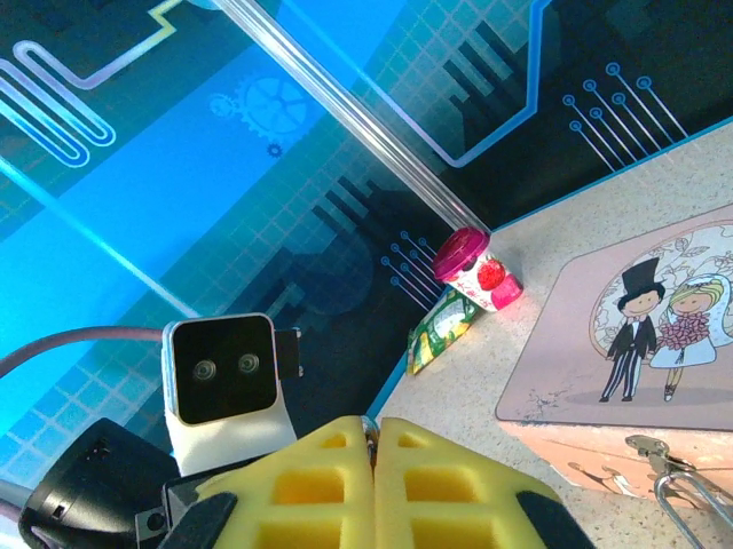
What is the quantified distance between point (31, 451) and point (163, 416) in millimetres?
165

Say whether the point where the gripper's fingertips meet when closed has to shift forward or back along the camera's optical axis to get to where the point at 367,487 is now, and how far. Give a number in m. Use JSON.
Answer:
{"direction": "back", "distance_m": 0.028}

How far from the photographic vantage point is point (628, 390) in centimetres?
25.8

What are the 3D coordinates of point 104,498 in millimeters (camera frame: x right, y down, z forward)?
(-123, 103, 208)

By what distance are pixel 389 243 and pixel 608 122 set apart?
1.396 feet

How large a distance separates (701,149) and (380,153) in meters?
0.551

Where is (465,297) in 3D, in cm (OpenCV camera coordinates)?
(15.4, 3.0, 70.8)

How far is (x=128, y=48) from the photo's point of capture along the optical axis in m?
0.769

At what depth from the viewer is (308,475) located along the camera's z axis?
0.072 meters

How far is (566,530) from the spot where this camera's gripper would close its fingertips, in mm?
45

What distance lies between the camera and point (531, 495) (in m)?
0.063

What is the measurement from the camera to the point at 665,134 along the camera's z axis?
2.015 feet

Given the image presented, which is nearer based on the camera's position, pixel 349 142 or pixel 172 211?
pixel 172 211

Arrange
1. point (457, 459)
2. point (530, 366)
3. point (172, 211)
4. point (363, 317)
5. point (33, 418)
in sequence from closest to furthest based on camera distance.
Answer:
point (457, 459) < point (530, 366) < point (33, 418) < point (172, 211) < point (363, 317)

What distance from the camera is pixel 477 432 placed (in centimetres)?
48.9

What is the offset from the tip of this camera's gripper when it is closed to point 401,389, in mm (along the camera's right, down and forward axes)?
(52, 143, 629)

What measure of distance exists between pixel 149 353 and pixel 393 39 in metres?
0.649

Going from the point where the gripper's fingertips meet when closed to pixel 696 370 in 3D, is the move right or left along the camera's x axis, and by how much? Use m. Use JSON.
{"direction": "right", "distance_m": 0.171}

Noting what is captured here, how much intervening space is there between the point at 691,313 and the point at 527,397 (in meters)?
0.118

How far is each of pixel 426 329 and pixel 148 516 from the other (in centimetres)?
60.0

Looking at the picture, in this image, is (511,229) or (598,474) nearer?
(598,474)

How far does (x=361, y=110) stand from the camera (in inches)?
35.50

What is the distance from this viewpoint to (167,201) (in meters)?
0.744

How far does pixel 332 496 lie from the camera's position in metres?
0.073

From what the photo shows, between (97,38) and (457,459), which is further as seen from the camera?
(97,38)

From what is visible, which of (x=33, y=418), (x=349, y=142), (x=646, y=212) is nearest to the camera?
(x=646, y=212)

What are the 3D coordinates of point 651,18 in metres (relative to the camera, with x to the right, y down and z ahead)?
(0.338, -0.311, 0.530)
